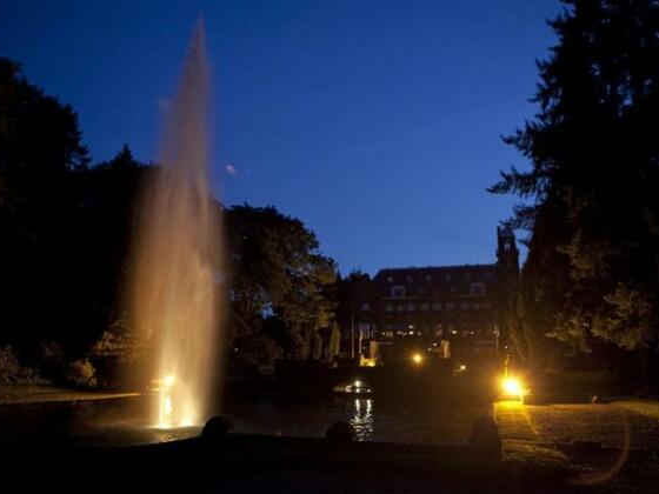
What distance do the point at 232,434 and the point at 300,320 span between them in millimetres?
42931

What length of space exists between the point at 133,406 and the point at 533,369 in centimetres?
2769

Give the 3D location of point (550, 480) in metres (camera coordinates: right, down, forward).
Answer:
(3.17, 3.36, 8.27)

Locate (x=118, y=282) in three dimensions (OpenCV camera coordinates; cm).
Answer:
(-1263, 215, 3496)

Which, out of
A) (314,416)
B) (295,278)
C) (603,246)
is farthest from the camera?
(295,278)

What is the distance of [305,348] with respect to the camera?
55343 mm

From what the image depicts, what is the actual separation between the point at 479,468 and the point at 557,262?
2423cm

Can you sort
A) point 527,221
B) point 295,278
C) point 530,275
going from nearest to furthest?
point 527,221 → point 530,275 → point 295,278

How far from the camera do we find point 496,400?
26049mm

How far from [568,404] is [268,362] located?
3510 centimetres

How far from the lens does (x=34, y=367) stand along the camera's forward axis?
31.8 metres

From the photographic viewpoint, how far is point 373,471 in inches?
357

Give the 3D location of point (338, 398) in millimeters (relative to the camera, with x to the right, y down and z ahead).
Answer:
(435, 7450, 28575)

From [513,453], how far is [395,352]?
2392 inches

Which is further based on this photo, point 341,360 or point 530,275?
point 341,360

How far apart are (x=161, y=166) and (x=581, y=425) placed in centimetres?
1931

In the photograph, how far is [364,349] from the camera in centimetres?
7792

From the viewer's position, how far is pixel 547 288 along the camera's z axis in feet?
101

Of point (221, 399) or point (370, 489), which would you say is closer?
point (370, 489)

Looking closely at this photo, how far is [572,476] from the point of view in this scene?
8434 millimetres

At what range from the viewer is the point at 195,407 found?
22.1m

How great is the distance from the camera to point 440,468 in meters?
8.82

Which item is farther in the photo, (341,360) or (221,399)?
(341,360)
